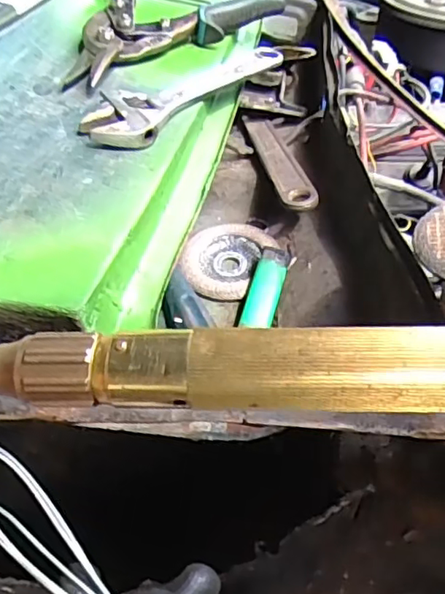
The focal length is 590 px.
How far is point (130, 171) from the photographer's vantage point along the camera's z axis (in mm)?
320

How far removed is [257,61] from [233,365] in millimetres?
321

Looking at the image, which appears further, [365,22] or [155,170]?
[365,22]

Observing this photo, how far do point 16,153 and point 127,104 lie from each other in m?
0.073

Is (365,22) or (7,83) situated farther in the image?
(365,22)

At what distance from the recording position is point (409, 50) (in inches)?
33.87

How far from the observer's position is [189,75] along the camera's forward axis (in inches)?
15.80

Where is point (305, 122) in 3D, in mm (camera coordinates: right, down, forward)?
(81, -171, 566)

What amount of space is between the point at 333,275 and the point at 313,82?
268mm

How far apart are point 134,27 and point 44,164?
0.507ft

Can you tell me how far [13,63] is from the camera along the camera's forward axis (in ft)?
1.219

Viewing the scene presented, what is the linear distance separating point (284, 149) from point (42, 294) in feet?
1.122

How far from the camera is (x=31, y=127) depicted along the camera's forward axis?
33.7 cm

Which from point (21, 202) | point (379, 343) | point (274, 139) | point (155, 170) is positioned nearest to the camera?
point (379, 343)

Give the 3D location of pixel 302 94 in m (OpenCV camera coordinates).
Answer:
(0.086, -0.217, 0.617)

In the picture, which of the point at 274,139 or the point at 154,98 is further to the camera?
the point at 274,139

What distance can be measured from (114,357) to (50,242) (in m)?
0.102

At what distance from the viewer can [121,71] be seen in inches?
15.57

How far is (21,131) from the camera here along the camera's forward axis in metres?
0.333

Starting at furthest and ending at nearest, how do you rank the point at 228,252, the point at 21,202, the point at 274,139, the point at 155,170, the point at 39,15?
the point at 274,139, the point at 228,252, the point at 39,15, the point at 155,170, the point at 21,202

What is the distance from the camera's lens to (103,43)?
386mm

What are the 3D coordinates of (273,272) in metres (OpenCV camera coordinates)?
(0.040, -0.020, 0.460)

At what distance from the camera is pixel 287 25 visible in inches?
29.92
